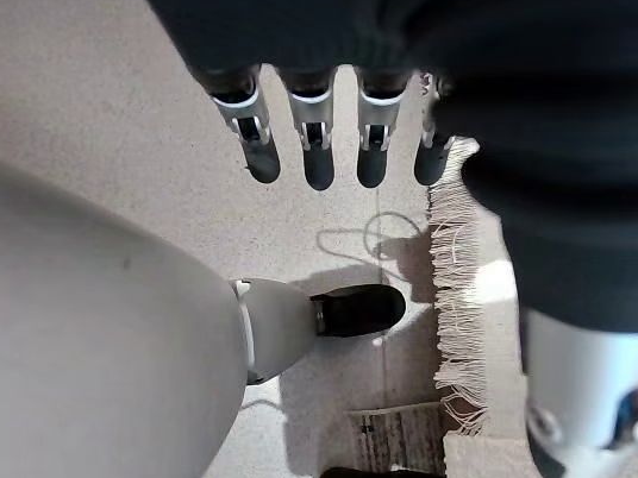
* **camera-to-pixel <57, 13> distance:** 0.708 metres
* **more remote of pixel <270, 195> and pixel <363, 101>:** pixel <270, 195>
* **pixel <64, 297> camera range:** 0.078 metres
